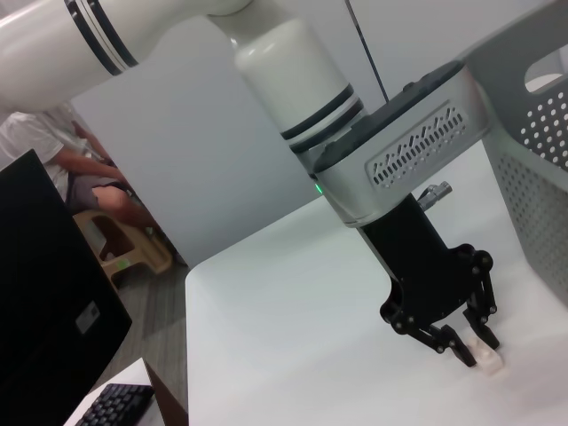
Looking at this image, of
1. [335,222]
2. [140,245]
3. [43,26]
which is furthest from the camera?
[140,245]

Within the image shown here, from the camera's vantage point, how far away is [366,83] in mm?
773

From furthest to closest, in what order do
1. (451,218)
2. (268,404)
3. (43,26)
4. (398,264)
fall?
(451,218) > (268,404) > (398,264) > (43,26)

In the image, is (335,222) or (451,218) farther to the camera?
(335,222)

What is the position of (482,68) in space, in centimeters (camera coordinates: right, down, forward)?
(14.8, -11.3, 41.6)

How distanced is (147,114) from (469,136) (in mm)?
510

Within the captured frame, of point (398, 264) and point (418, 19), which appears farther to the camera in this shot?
point (418, 19)

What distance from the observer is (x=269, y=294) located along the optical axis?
0.631 meters

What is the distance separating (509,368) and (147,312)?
2.188 meters

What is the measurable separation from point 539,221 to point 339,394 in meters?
0.214

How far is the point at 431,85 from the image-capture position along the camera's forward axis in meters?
0.321

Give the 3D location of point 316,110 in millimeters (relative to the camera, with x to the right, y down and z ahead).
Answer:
(16, -64, 327)

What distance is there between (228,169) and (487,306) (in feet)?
1.551

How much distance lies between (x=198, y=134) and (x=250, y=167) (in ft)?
0.294

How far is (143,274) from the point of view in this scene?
2.764 meters

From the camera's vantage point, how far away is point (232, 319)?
2.049 feet

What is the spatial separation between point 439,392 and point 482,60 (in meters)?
0.255

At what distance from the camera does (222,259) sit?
2.484 feet

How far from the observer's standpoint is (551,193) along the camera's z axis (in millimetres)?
315

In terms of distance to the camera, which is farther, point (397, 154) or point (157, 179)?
point (157, 179)

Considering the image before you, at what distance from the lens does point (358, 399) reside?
445mm

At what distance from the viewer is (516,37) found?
0.420 m

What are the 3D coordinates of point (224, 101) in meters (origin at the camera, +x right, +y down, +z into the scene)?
(-0.090, -0.158, 0.740)
